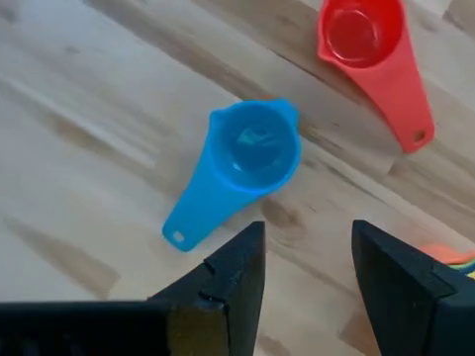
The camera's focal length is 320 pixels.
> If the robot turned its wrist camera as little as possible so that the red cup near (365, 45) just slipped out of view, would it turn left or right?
left
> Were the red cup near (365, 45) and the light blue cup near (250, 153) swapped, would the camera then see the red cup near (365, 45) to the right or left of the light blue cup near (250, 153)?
left
